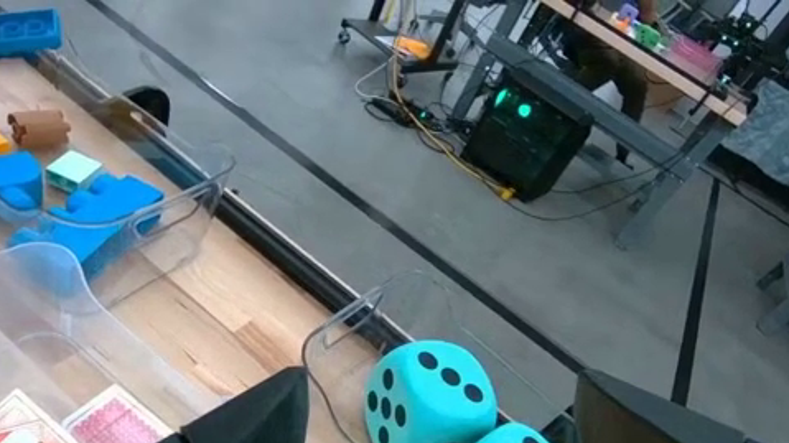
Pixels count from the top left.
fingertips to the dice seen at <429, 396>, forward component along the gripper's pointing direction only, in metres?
~0.251 metres
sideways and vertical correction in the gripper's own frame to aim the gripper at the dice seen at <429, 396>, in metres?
right by 0.016 metres, down by 0.152 metres
